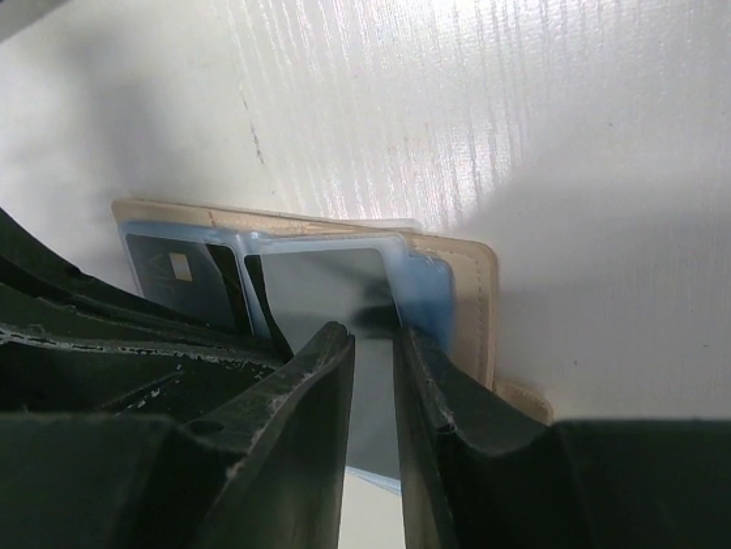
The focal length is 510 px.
Please report the distance between the lens and the point at (487, 394). [inches]
Approx. 3.5 inches
Out of the point at (42, 171) and the point at (713, 327), which is closer in?
The point at (713, 327)
So is the point at (4, 353) further from the camera than 2 inches, would you say?
Yes
